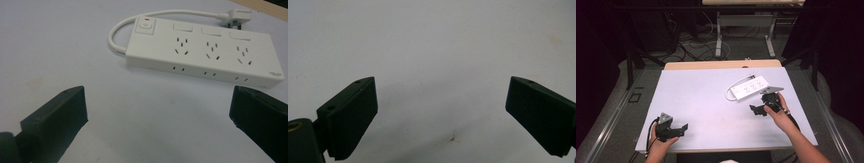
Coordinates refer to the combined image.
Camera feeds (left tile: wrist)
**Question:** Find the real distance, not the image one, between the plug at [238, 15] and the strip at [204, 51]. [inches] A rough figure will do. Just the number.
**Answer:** 4

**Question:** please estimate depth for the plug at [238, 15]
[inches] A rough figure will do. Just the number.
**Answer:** 9

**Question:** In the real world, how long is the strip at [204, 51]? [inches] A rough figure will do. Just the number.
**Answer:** 10

